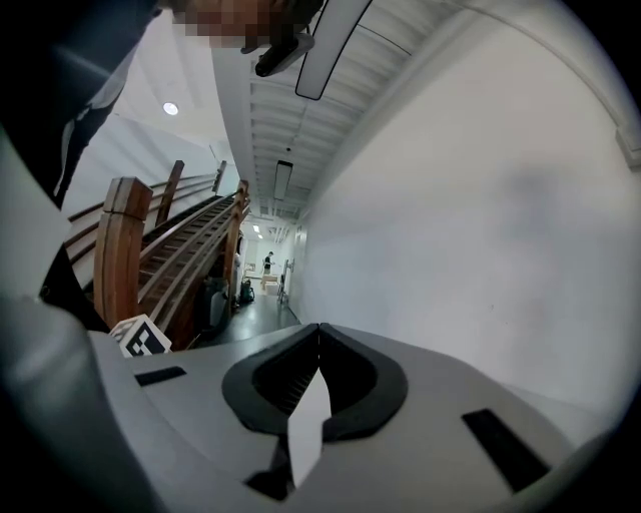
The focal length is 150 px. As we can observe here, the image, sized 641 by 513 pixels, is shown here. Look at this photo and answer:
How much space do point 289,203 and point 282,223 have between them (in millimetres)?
637

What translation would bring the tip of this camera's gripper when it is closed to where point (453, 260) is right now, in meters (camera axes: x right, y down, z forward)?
(0.465, -0.029, 0.319)

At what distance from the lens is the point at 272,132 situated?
150.6cm

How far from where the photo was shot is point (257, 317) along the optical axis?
2.425m

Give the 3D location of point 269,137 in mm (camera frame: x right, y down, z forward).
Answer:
(-632, -1450, 1591)

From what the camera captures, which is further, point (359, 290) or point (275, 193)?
point (275, 193)

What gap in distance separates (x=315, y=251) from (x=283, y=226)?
221.8 centimetres

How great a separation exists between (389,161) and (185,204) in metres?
4.021

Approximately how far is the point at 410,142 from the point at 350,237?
2.492ft

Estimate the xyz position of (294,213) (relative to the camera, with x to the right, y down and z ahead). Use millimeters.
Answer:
(-670, -1037, 3923)

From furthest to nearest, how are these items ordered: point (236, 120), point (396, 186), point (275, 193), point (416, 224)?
point (275, 193)
point (236, 120)
point (396, 186)
point (416, 224)

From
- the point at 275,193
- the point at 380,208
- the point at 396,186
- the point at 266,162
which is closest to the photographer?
the point at 396,186

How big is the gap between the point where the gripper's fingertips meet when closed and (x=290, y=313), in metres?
3.082

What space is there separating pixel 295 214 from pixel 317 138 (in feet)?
8.035

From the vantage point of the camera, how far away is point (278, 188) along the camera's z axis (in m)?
2.394

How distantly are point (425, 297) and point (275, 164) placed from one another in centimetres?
256.6

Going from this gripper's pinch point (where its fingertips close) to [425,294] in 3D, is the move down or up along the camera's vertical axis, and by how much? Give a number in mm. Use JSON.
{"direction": "down", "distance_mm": 107}

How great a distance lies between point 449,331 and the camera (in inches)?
15.28

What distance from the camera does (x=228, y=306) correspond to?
6.945ft

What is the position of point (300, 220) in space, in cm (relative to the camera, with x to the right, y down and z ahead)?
(-43.6, -72.7, 337.4)

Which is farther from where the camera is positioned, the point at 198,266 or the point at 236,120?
the point at 198,266

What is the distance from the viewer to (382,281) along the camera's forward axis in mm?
770

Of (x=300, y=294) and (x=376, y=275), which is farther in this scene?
(x=300, y=294)

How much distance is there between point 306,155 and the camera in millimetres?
1924

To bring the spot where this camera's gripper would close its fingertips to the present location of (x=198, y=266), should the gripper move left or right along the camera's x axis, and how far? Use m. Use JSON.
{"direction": "left", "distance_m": 1.365}

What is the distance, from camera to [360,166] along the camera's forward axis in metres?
1.144

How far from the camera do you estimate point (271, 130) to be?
147.7cm
